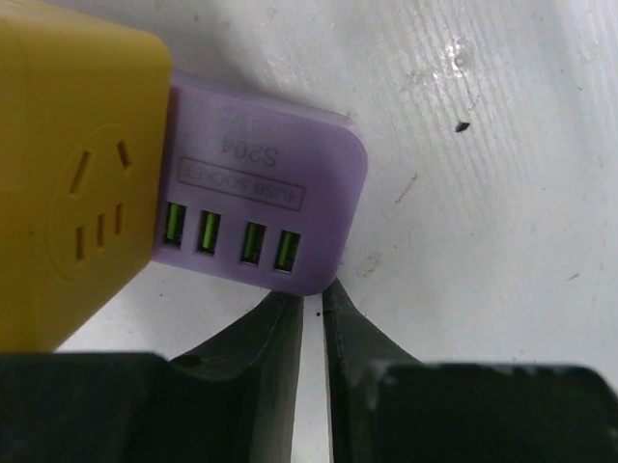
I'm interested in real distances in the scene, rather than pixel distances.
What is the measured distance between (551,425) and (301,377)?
0.480ft

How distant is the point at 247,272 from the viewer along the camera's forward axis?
0.122m

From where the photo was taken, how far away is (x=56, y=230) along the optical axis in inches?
2.82

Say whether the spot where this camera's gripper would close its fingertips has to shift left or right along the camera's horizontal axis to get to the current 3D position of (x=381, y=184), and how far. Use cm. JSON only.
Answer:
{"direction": "right", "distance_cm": 2.3}

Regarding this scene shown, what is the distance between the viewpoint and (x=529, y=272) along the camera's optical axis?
5.73 inches

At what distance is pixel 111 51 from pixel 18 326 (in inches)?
1.95

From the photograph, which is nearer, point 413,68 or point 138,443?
point 138,443

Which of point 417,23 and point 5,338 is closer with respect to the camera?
point 5,338

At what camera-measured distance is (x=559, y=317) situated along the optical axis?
0.151 metres

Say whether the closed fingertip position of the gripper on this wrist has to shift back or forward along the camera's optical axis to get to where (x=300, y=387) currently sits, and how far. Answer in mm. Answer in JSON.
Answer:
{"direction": "forward", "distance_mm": 20}

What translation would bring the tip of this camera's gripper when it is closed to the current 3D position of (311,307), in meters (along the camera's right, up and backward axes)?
(0.000, -0.010, -0.006)

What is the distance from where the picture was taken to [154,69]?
0.305 ft

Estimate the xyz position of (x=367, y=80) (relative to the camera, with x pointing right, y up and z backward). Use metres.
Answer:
(0.018, 0.046, -0.126)

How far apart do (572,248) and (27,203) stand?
155mm

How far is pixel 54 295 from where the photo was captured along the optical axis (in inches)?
2.97

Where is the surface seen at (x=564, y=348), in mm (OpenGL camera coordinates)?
(99, -46, -156)

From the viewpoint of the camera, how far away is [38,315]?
2.84 inches

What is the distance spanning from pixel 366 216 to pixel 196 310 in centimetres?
7.3

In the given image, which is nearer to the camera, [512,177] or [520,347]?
[512,177]

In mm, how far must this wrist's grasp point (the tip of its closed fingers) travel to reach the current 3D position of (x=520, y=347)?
85

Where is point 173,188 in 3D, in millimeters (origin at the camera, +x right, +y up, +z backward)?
(-36, 11, -113)

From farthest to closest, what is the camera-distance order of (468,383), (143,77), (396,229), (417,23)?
(396,229) → (417,23) → (143,77) → (468,383)

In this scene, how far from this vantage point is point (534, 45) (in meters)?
0.120

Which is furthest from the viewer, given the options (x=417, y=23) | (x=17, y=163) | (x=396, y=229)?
(x=396, y=229)

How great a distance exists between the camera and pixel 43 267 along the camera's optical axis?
7.1cm

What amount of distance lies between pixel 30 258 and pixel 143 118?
1.55 inches

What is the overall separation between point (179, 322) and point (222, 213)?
6.6cm
